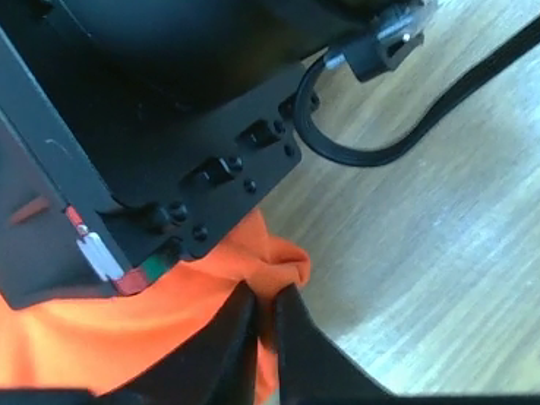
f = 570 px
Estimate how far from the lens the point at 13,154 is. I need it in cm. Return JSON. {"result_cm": 10}
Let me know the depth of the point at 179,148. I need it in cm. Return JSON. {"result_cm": 11}
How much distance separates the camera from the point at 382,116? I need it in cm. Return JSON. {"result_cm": 18}
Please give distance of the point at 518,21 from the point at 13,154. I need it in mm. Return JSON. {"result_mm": 152}
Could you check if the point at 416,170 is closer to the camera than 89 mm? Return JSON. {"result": false}
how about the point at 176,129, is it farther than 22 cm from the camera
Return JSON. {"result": false}
